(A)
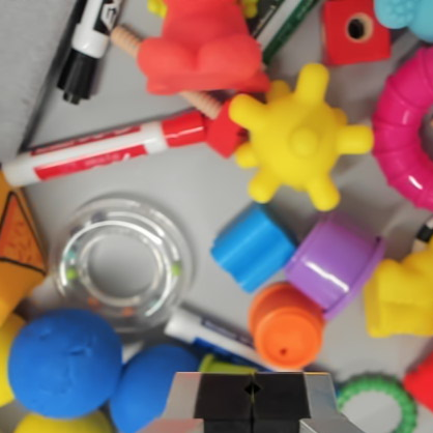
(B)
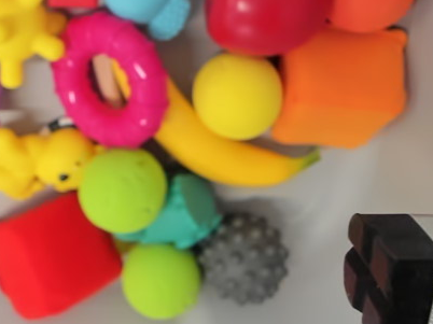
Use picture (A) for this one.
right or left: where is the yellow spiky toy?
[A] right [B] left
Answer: A
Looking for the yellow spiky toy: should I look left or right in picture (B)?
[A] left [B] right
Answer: A
